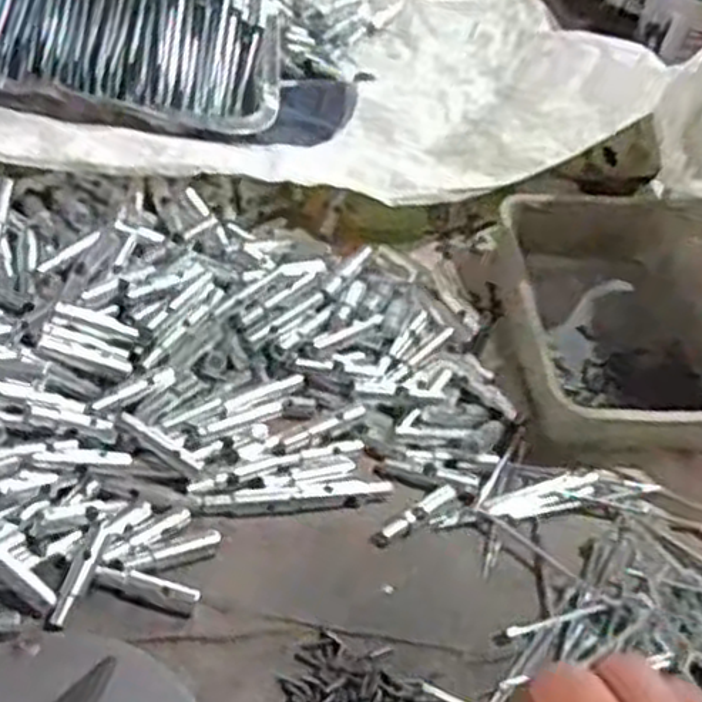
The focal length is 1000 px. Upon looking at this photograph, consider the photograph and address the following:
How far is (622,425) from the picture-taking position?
588mm

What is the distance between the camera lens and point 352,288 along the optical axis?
0.61 meters

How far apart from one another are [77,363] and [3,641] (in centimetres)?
15.7

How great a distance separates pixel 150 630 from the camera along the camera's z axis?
45.1 centimetres

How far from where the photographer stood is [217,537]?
49.3 centimetres

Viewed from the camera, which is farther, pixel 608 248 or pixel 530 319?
pixel 608 248

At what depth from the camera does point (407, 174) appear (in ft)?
2.24

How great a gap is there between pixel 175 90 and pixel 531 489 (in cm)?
36.9

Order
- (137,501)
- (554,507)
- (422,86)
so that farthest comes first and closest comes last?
(422,86) > (554,507) > (137,501)

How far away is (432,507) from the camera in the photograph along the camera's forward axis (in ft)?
1.77

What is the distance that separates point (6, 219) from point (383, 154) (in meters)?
0.27

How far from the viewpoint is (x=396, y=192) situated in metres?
0.67

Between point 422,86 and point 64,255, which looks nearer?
point 64,255

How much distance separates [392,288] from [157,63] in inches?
9.48

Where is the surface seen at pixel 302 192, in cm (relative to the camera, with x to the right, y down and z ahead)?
(-3.5, -10.8, 70.1)

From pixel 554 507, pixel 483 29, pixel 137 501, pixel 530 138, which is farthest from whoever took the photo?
pixel 483 29

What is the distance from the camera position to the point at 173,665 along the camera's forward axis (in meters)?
0.44

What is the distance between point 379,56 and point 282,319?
0.36 metres

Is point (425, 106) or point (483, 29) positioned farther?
point (483, 29)

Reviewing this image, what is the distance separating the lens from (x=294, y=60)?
0.82m

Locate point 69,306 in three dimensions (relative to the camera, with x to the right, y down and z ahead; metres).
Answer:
(-0.152, -0.024, 0.526)

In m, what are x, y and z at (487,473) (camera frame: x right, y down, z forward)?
(0.072, 0.067, 0.555)

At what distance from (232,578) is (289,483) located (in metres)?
0.07
